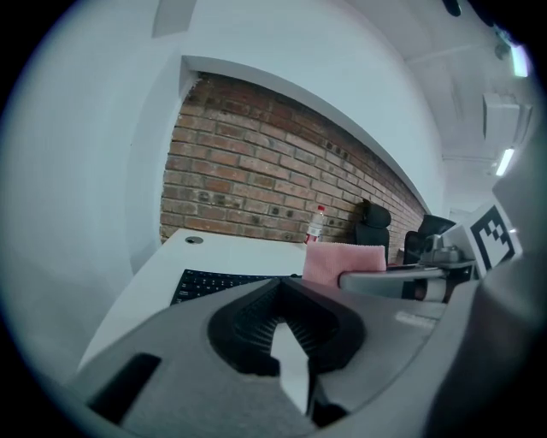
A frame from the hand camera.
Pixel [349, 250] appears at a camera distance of 132 mm.
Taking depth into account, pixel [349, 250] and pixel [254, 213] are 491 mm apart.
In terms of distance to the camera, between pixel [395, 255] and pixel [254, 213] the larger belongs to pixel [395, 255].
